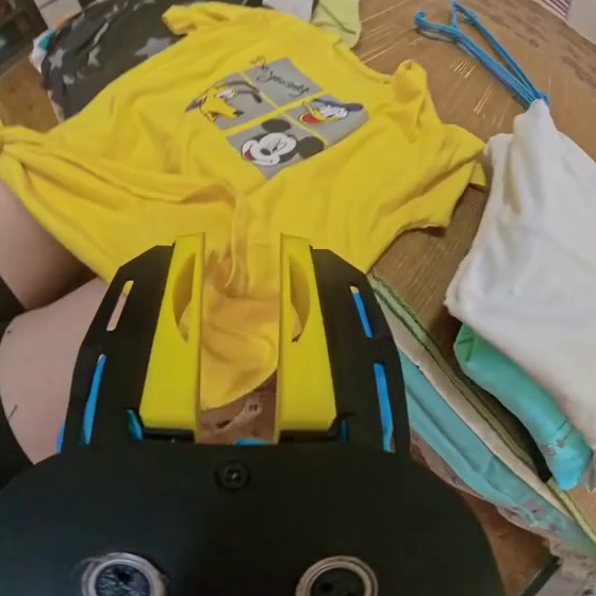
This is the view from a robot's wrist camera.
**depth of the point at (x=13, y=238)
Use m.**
0.228 m

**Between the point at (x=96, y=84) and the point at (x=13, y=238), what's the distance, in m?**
0.326 m

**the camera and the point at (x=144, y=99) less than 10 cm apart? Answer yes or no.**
No

